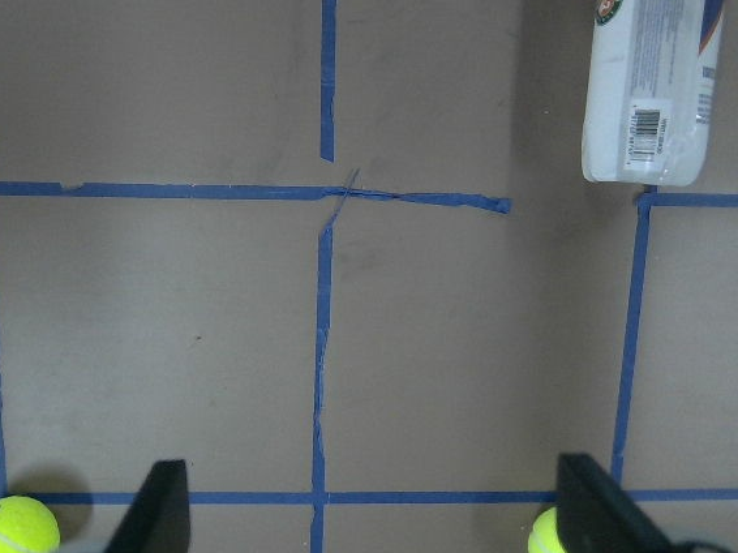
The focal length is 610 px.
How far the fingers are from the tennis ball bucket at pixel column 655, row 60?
0.333 m
